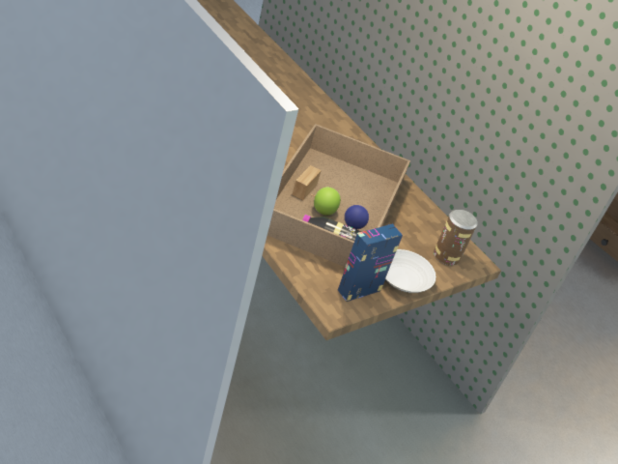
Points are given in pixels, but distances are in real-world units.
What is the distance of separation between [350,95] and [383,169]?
2.324 ft

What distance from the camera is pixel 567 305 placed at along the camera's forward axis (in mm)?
3009

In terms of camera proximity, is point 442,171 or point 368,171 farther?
point 442,171

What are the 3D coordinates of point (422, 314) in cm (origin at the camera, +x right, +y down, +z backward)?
(37.2, 27.1, -265.8)

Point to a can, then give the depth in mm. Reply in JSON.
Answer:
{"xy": [455, 237], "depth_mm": 1828}

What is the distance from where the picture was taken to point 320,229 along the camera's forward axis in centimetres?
176.6

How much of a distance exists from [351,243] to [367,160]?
382 millimetres

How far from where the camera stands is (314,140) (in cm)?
209.3

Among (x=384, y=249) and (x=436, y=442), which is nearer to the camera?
(x=384, y=249)

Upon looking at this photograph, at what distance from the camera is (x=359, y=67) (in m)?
2.639

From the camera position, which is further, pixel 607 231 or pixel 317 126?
pixel 607 231

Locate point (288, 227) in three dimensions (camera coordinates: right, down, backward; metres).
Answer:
(-0.046, -0.010, -1.793)

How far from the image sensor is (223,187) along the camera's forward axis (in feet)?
4.398

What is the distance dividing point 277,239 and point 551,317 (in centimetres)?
149.8

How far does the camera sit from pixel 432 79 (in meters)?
2.374

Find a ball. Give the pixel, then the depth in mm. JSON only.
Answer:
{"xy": [356, 217], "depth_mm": 1819}

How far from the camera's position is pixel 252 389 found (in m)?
2.412

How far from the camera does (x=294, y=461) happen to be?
7.410ft

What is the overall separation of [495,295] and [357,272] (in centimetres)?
82.7
